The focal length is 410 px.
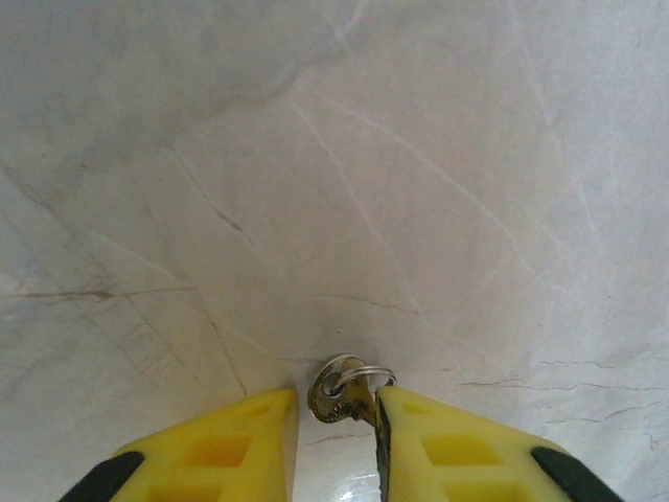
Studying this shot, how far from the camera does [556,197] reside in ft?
0.289

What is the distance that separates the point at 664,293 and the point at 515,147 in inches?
3.27

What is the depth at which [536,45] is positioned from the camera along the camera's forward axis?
0.070 meters

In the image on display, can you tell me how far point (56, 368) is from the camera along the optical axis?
0.228ft

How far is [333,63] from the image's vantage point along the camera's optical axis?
2.38 inches

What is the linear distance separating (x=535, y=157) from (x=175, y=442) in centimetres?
8.5

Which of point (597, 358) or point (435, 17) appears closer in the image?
point (435, 17)

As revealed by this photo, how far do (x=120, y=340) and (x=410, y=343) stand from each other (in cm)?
6.0

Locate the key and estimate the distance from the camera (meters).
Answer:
(349, 388), 0.092 meters

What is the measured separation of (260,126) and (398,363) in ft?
0.209

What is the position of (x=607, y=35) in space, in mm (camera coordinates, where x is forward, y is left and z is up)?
(73, -50, 39)

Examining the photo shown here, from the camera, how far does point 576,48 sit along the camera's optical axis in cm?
7.2

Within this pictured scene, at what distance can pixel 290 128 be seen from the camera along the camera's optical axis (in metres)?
0.063

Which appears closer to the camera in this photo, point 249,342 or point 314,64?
point 314,64

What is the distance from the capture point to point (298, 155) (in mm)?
65

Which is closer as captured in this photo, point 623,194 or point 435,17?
point 435,17

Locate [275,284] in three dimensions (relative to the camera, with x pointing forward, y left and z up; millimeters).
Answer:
(76, 10, -6)

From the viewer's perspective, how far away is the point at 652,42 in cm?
7.7
